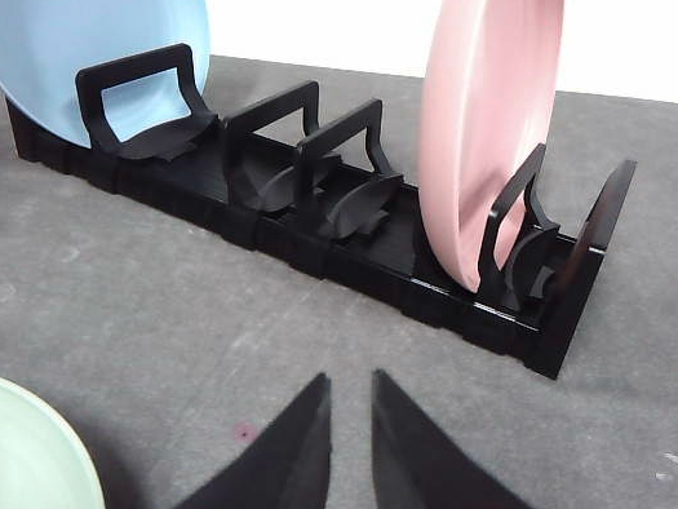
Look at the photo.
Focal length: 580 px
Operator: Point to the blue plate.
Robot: (74, 9)
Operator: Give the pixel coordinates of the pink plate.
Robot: (493, 103)
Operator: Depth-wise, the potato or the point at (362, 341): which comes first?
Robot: No potato in view
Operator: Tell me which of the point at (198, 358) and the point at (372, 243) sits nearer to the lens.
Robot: point at (198, 358)
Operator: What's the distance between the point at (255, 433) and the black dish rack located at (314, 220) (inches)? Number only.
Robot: 5.4
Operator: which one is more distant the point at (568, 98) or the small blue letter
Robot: Can't see any small blue letter
